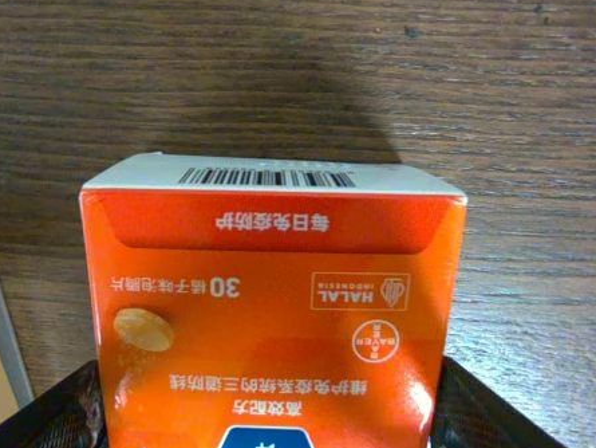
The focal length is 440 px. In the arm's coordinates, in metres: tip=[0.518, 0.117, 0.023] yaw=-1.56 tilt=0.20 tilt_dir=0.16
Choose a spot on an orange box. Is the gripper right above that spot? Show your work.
Orange box: pixel (275, 294)
Spot straight below the gripper: (249, 385)
Error right in the picture ≈ 0.005 m
Error up in the picture ≈ 0.026 m
Picture right, in the arm's axes = (cos(yaw), sin(yaw)) = (cos(-1.56), sin(-1.56)) = (0.011, -1.000)
Picture up, in the arm's axes = (-sin(yaw), cos(yaw)) = (1.000, 0.011)
Move = error right · picture right + error up · picture up = 0.005 · (0.011, -1.000) + 0.026 · (1.000, 0.011) = (0.026, -0.005) m
Target = tip + move = (0.518, 0.117) + (0.026, -0.005) = (0.544, 0.112) m
Distance to move = √(0.026² + (-0.005)²) = 0.026 m
Lined up (within 0.02 m)? 0.026 ≥ 0.02, so no
